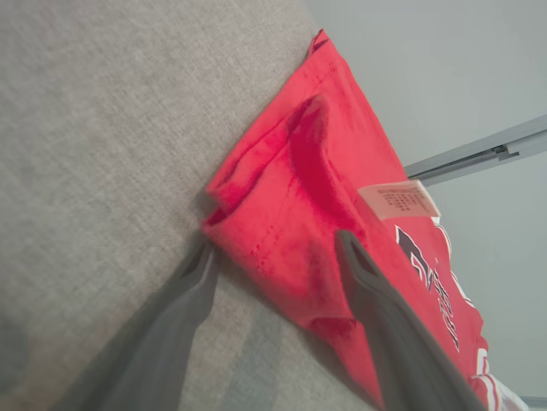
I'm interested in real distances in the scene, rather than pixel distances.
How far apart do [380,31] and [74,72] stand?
50.8cm

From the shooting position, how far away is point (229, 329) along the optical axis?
91 mm

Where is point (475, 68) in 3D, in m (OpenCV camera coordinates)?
(0.333, -0.226, 0.441)

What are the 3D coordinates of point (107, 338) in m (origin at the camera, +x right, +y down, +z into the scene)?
(-0.039, 0.031, 0.067)

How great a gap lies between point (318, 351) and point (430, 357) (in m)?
0.065

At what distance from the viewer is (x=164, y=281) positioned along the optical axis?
0.080 meters

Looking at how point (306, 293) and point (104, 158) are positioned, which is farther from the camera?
point (306, 293)

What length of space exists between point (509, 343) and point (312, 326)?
1036mm

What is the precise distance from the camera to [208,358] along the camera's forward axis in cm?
8.3

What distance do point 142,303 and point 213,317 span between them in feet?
0.072

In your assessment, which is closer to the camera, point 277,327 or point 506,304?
point 277,327

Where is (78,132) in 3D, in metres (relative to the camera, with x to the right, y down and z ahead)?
(-0.052, -0.019, 0.074)

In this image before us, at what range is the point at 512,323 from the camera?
752 millimetres

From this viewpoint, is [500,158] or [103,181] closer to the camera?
[103,181]

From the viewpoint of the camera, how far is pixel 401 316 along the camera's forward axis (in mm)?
68

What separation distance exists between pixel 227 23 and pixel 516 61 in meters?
0.514

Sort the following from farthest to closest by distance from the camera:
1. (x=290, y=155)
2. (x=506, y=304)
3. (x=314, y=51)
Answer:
(x=506, y=304) → (x=314, y=51) → (x=290, y=155)

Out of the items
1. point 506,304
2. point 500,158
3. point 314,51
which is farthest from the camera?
point 506,304

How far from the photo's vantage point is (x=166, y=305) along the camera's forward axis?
68 millimetres

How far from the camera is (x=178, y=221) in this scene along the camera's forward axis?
8.8 centimetres

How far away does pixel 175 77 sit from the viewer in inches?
4.02

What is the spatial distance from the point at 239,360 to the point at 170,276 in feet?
0.116

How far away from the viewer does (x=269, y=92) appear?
144 millimetres
